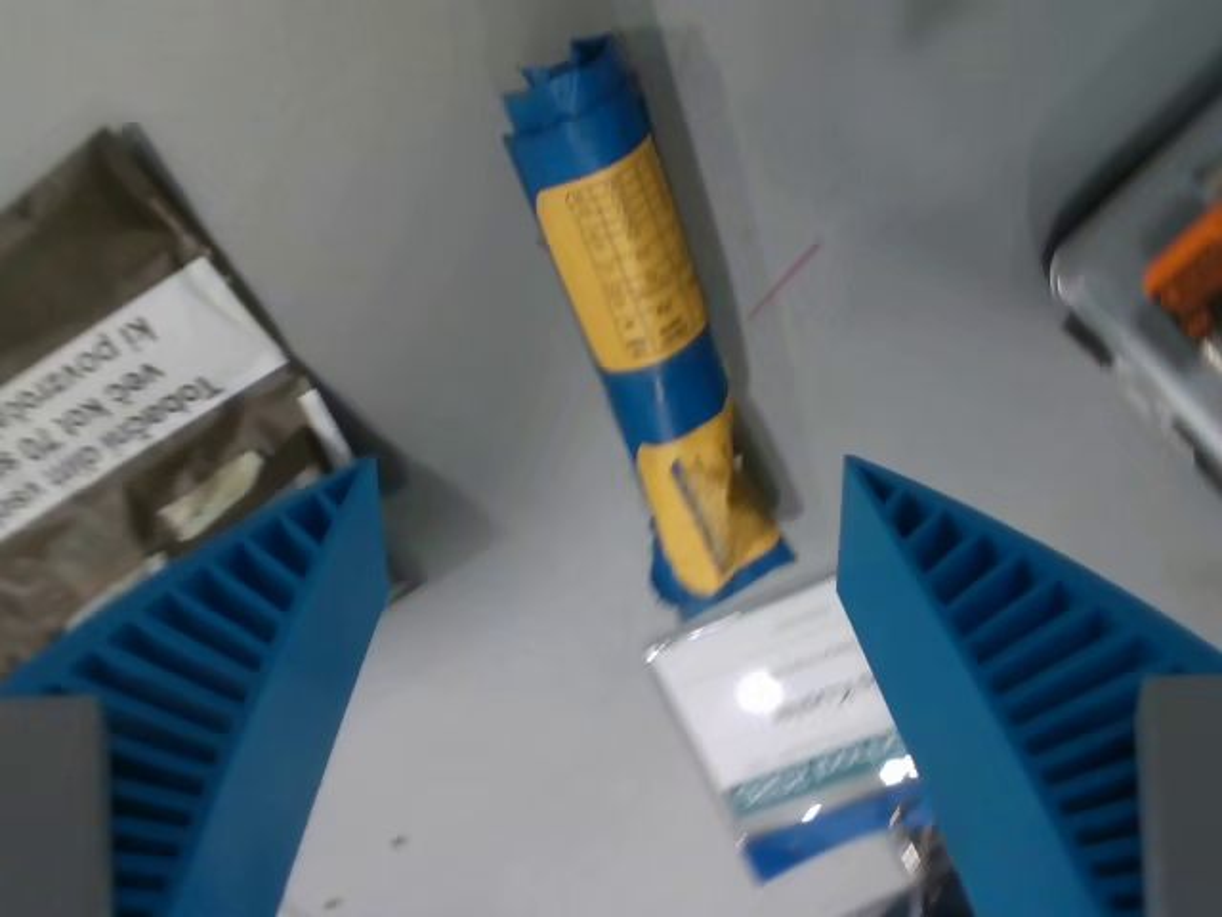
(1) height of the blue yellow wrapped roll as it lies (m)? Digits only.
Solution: 0.033
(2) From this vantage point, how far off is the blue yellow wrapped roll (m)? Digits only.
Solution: 0.270
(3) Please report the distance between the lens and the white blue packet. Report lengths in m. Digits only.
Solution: 0.370
